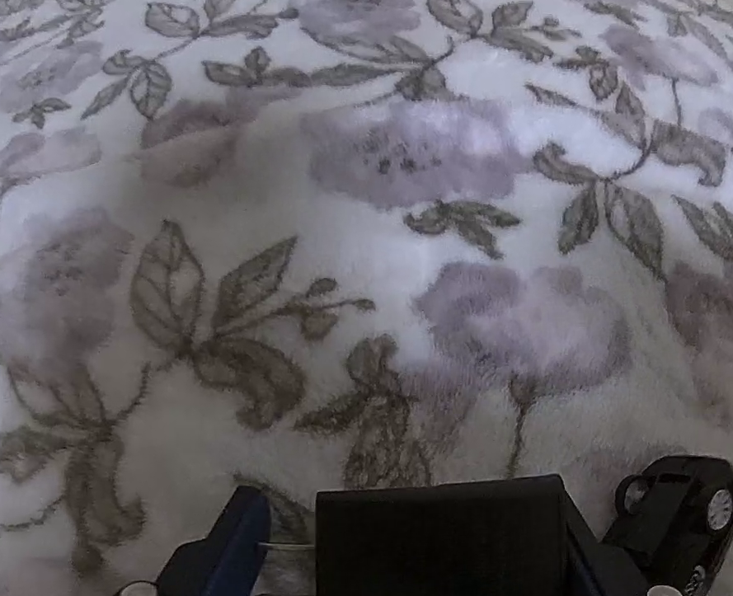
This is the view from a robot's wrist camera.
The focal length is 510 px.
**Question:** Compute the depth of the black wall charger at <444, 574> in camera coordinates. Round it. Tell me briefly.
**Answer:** The depth is 8 cm.

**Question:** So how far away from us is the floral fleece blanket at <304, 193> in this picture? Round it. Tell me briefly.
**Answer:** About 16 cm.

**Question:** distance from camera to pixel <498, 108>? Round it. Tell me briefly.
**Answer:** 18 cm or so.

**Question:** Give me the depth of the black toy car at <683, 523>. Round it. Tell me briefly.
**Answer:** That's 9 cm.

